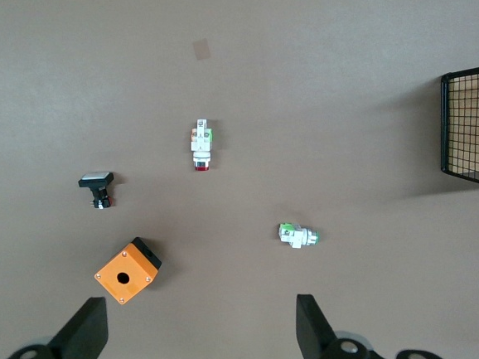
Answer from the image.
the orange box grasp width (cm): 9.6
